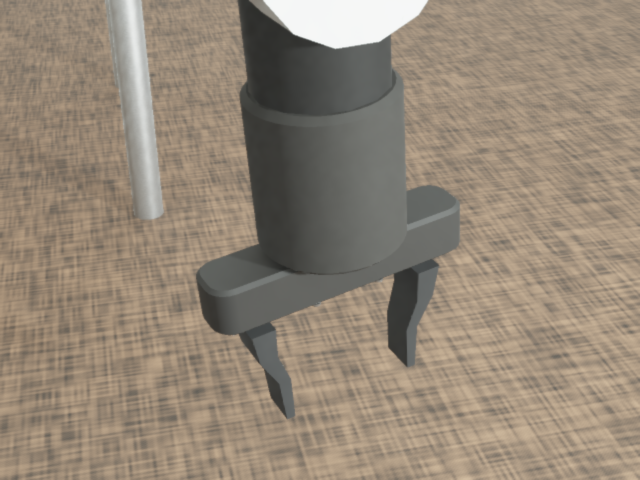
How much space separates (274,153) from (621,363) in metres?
0.41

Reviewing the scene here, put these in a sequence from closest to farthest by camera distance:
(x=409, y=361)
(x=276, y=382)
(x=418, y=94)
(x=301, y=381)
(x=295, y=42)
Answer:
(x=295, y=42)
(x=276, y=382)
(x=409, y=361)
(x=301, y=381)
(x=418, y=94)

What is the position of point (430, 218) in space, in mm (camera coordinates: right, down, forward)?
(53, -10, 470)

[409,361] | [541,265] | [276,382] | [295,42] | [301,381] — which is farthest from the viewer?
[541,265]

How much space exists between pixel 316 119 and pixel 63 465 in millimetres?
350

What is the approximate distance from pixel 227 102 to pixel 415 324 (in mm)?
758

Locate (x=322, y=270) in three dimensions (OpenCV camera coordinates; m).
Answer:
(0.001, 0.013, 0.432)

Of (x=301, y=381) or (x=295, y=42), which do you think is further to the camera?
(x=301, y=381)

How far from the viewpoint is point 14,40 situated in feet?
4.80

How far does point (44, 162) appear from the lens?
1064 millimetres

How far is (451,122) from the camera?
1143 mm

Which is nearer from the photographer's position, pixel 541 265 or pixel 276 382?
pixel 276 382

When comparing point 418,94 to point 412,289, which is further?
point 418,94

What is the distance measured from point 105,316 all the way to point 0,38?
2.724 ft

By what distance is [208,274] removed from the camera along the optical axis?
1.456ft

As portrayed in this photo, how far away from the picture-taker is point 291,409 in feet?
1.61

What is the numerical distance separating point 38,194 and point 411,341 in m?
0.59

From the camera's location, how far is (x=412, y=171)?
102.5 centimetres

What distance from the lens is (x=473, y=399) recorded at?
688 millimetres

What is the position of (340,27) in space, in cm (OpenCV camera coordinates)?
(0.7, -7.7, 35.8)

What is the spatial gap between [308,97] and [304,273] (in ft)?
0.30

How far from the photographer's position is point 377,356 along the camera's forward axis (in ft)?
2.41

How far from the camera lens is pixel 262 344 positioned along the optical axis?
1.504 ft
